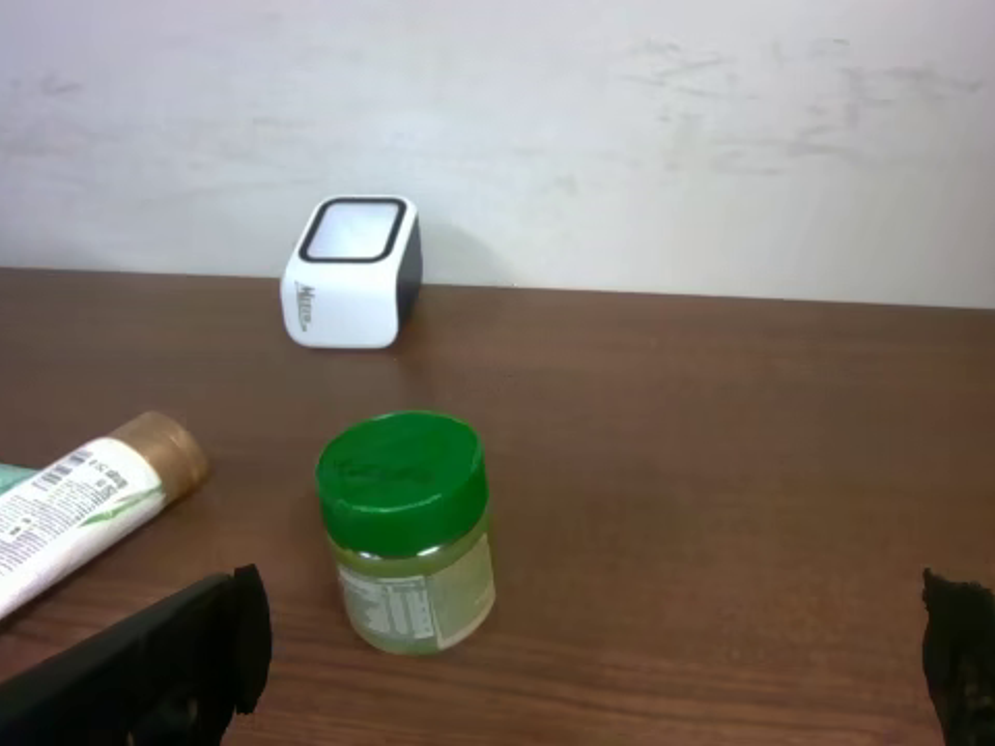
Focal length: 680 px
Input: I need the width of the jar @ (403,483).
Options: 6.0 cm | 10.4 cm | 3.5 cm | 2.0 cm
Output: 6.0 cm
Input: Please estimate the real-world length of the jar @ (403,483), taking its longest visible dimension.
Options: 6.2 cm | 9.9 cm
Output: 9.9 cm
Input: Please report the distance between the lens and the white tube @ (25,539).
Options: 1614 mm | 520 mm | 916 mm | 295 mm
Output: 295 mm
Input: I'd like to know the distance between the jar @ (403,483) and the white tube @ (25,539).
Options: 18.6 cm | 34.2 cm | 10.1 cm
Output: 18.6 cm
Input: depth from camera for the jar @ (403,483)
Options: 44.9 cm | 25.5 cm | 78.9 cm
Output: 25.5 cm
